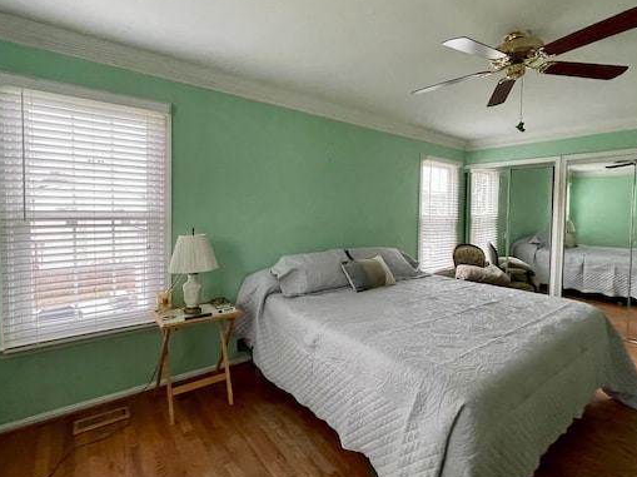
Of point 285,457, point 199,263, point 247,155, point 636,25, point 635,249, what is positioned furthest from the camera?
point 635,249

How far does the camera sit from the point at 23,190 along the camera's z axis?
195 centimetres

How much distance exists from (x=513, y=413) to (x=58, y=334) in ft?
8.50

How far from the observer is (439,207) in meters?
4.38

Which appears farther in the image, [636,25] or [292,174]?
[292,174]

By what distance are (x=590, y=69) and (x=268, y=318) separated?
2516 millimetres

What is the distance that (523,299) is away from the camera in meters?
2.38

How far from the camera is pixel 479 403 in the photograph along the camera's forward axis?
121cm

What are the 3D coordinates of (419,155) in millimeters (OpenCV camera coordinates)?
(1344, -1095, 4002)

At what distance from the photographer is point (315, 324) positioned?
1.99m

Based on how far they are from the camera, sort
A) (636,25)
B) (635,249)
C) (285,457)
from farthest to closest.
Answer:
1. (635,249)
2. (285,457)
3. (636,25)

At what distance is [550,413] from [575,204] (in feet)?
10.1

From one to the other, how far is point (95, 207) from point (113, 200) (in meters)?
0.10

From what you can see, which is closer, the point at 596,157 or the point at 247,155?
the point at 247,155

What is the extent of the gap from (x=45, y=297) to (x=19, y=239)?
0.38 m

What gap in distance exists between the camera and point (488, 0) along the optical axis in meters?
1.45

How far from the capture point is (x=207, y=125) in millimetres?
2500

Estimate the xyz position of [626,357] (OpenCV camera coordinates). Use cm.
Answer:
(215, 82, 211)

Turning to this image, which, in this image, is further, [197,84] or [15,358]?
[197,84]

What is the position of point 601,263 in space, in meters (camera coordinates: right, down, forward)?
(3.29, 0.28, 3.47)

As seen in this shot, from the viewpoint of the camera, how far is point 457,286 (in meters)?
2.90

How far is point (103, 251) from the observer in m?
2.20

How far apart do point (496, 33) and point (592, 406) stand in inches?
103
